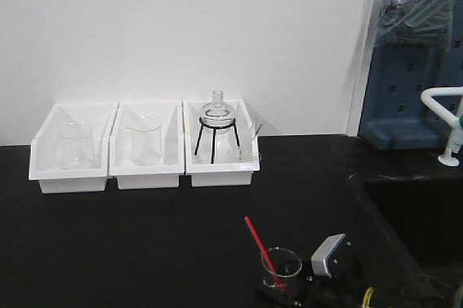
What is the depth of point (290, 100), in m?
1.035
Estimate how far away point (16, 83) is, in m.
0.981
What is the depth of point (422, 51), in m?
0.980
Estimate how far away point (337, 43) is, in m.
0.990
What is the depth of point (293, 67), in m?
0.998
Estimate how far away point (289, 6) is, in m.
0.944
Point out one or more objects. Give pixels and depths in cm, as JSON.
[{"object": "clear plastic bag", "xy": [418, 2], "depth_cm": 87.7}, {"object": "clear round-bottom flask", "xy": [216, 117], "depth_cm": 90.2}, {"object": "white lab faucet", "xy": [448, 159], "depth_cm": 94.2}, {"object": "blue pegboard drying rack", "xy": [396, 116], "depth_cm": 105.7}, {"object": "black wire flask stand", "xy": [213, 140], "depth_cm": 103.2}]
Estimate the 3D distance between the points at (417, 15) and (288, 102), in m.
0.347
